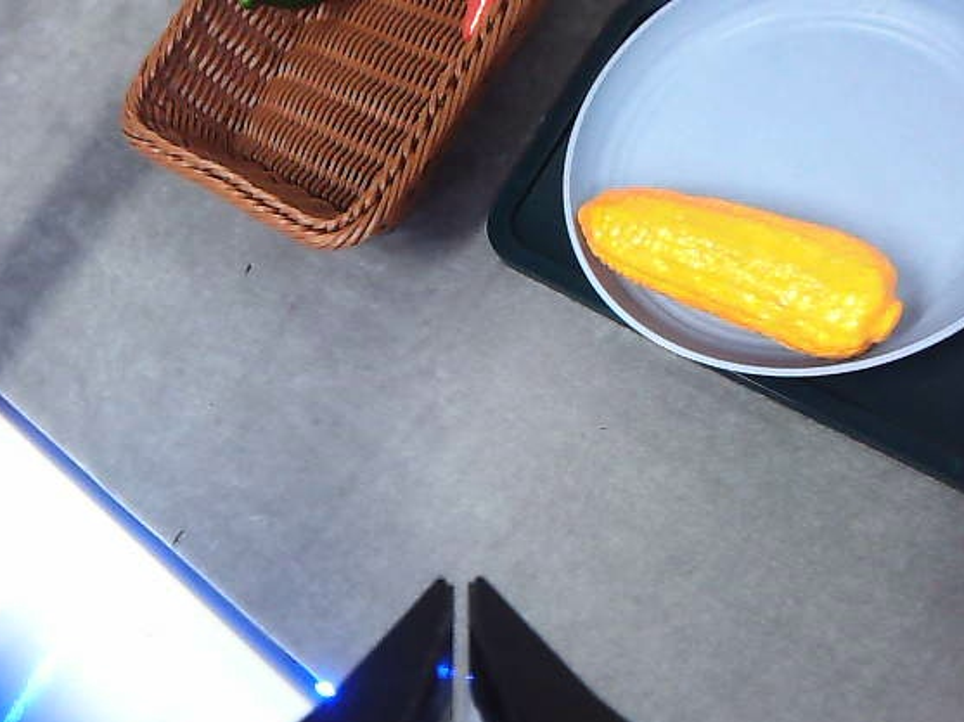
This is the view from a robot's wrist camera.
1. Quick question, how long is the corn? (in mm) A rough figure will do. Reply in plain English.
Maybe 137 millimetres.
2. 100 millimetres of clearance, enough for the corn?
Yep
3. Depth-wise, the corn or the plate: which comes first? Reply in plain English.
It's the corn.
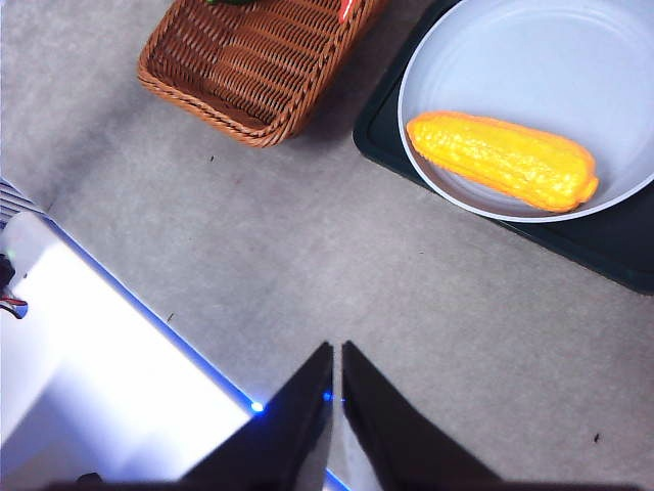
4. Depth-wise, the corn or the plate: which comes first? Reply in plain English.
It's the corn.
